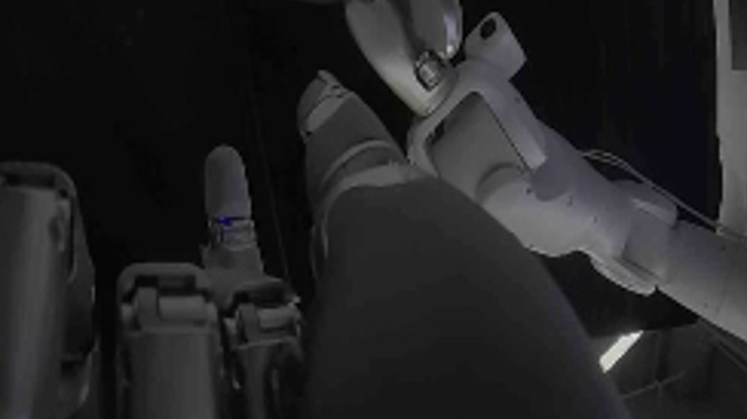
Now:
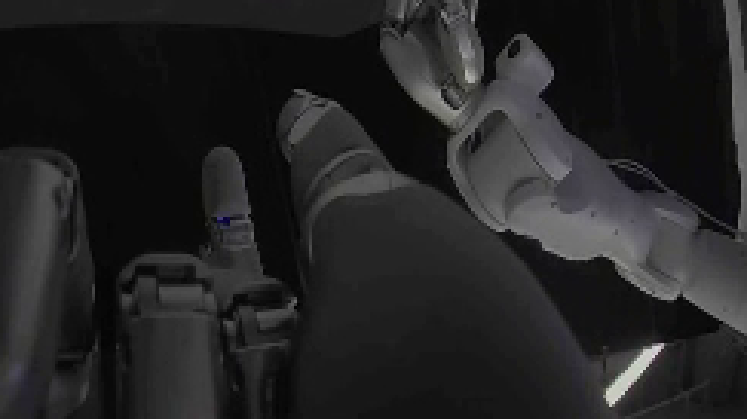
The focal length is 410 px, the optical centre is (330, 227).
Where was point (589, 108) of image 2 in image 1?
[575, 95]
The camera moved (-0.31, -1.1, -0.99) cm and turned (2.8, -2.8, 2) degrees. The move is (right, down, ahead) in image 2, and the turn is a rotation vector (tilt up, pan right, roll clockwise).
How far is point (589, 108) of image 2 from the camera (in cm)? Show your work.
Match in image 1: (575, 95)
Lens distortion: too large to triangulate
Estimated depth ≈ 113.8 cm
